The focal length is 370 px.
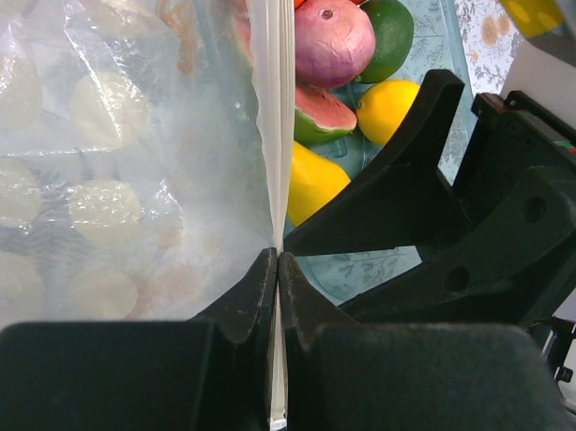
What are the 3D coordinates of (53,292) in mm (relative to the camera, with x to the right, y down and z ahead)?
(-166, 55, 254)

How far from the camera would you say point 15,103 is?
0.768 feet

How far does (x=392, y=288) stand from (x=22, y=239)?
241mm

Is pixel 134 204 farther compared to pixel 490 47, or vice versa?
pixel 490 47

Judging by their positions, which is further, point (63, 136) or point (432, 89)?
point (63, 136)

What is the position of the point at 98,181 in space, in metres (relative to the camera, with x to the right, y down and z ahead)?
(-0.139, -0.025, 0.264)

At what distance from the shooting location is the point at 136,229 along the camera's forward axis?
0.281 metres

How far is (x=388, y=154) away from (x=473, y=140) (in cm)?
3.8

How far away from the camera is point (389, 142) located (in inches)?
7.37

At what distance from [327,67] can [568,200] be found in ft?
0.712

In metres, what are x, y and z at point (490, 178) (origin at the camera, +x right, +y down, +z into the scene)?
(0.083, -0.015, 0.152)

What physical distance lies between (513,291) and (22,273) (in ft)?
0.928

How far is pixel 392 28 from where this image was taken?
32.7 centimetres

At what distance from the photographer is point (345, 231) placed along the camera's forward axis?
204mm

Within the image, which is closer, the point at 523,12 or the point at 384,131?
the point at 523,12

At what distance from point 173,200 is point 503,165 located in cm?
23.3

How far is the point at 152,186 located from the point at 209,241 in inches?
2.60

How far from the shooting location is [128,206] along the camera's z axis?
10.92 inches

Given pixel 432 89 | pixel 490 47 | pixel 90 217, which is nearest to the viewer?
pixel 432 89

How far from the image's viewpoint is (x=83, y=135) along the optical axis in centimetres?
25.7

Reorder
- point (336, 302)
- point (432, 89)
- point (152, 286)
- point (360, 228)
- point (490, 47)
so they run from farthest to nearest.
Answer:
point (490, 47) → point (336, 302) → point (152, 286) → point (360, 228) → point (432, 89)

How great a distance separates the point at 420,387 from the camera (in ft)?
0.100

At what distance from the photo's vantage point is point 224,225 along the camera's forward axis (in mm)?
321
